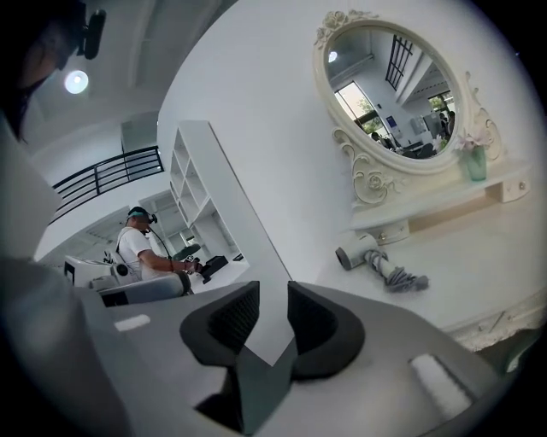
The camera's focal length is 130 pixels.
How far is the dryer at <360, 253> from me, looking through this camera in m?
0.311m.
Taking depth into account, what's the distance between the dryer at <360, 253> and the point at <225, 237> in m?
1.310m.
What distance is there between the point at <366, 160> and the point at <207, 121> in m?
1.119m.
closer to camera: the point at <207, 121> or the point at <229, 253>?
The point at <207, 121>.
checking depth order, the point at <298, 189> or the point at <202, 129> nearer the camera?
The point at <298, 189>.
From this vantage point, how far off is the point at <366, 160> in m?
0.365m.
